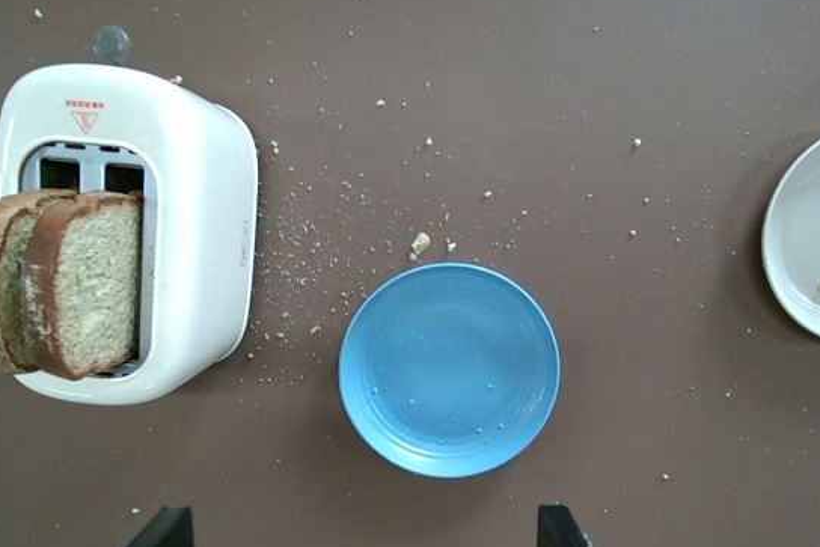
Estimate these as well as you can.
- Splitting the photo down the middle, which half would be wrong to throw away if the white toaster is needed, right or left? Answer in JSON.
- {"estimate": "left"}
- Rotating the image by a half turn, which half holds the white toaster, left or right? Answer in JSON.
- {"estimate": "right"}
